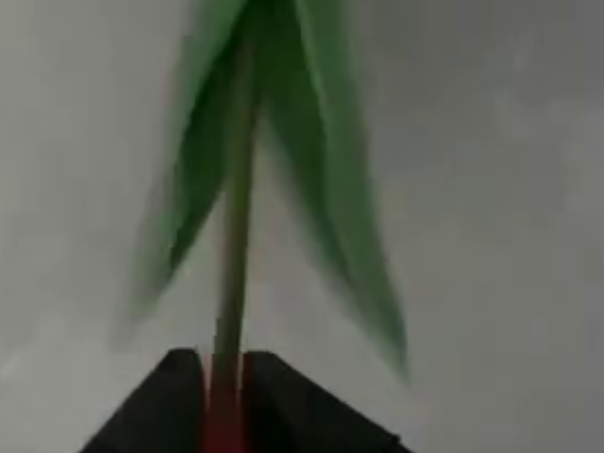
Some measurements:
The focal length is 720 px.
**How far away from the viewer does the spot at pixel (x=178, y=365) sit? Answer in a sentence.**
The camera is separated from the spot at pixel (x=178, y=365) by 97 millimeters.

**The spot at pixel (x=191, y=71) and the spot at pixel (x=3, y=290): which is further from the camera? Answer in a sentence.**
Comparing the spot at pixel (x=3, y=290) and the spot at pixel (x=191, y=71), the more distant object is the spot at pixel (x=3, y=290).

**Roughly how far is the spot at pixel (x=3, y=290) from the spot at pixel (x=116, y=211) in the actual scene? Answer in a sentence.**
Going straight from the spot at pixel (x=3, y=290) to the spot at pixel (x=116, y=211) covers 42 millimeters.

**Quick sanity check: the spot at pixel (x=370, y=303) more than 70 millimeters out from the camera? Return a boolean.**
True

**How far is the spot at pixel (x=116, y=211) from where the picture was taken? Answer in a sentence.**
The range from the camera to the spot at pixel (x=116, y=211) is 160 millimeters.

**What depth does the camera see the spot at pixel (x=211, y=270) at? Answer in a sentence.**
The estimated depth of the spot at pixel (x=211, y=270) from the camera is 167 millimeters.

